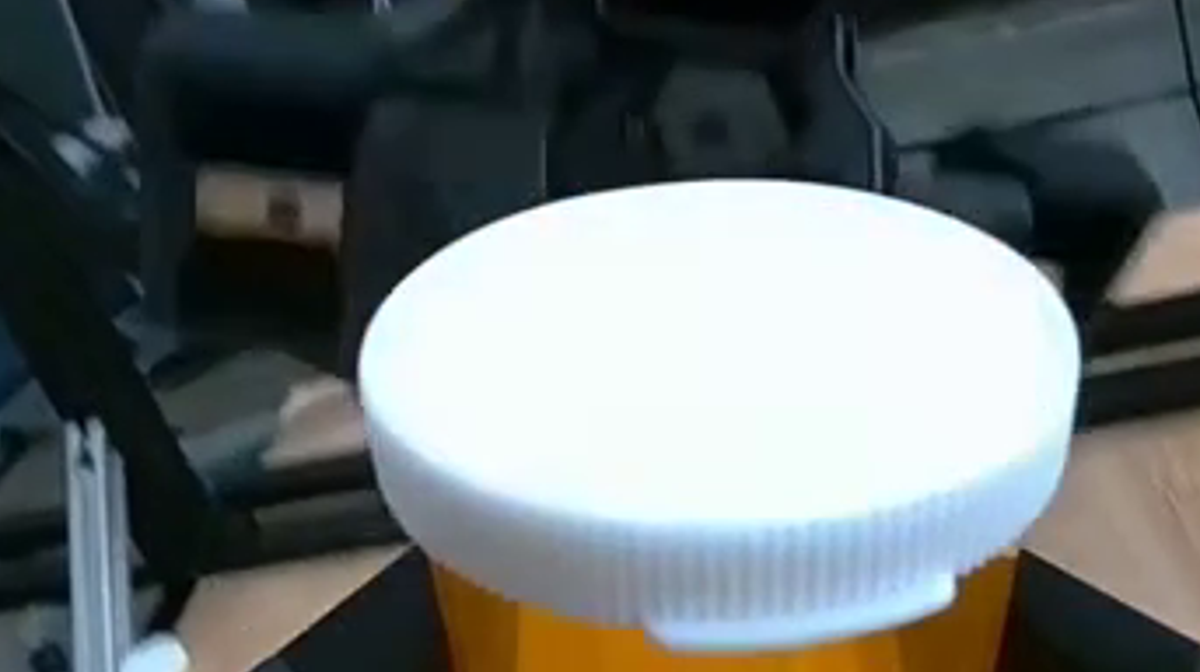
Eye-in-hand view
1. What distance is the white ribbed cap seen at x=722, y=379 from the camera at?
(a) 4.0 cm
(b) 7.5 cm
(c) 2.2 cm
(b) 7.5 cm
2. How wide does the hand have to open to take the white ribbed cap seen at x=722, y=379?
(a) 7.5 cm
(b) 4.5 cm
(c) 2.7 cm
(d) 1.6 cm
(b) 4.5 cm
